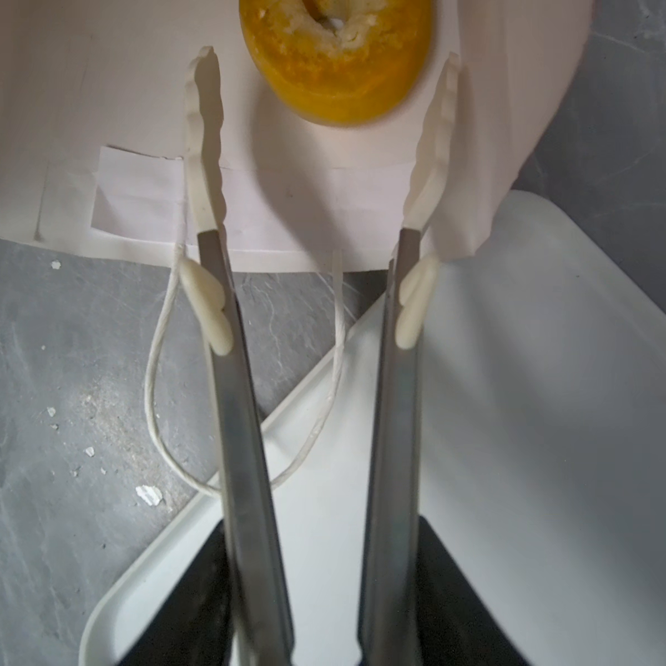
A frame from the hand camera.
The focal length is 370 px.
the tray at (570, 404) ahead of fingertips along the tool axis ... 8.6 cm
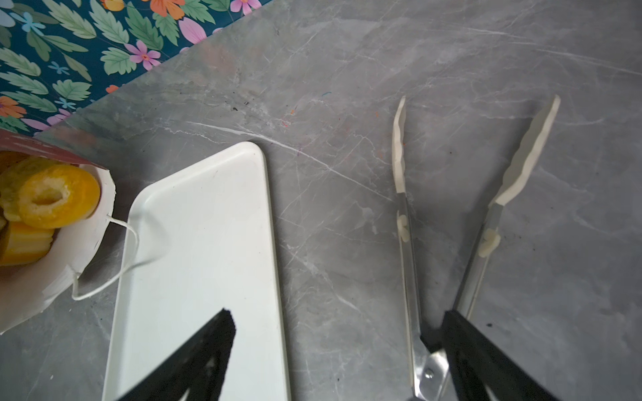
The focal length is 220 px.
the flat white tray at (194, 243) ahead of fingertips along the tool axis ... 16.0 cm
